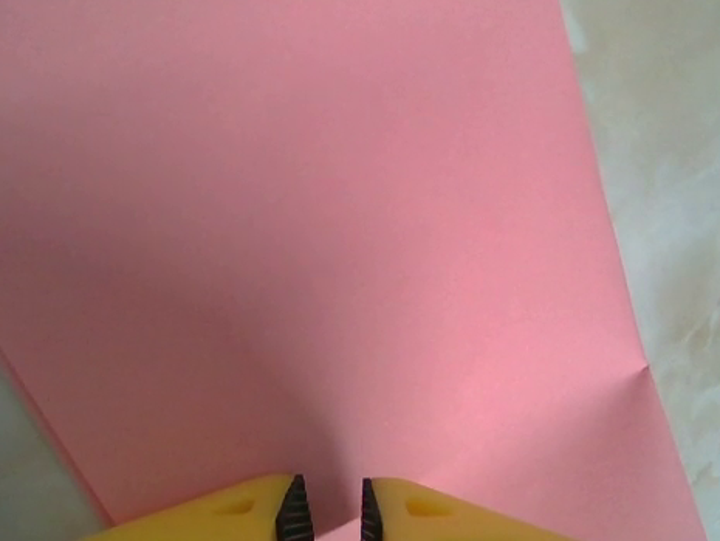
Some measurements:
Between the spot at (350, 442) and the spot at (116, 276), the lens is nearest to the spot at (116, 276).
Comparing the spot at (485, 496) and the spot at (369, 349), the smaller distance from the camera belongs to the spot at (369, 349).
Of the spot at (665, 84) and the spot at (395, 352), the lower depth value goes to the spot at (395, 352).
In this image, the depth of the spot at (226, 112) is roughly 77 mm.
The actual distance between the spot at (116, 276) and the spot at (369, 349) is close to 40 mm.
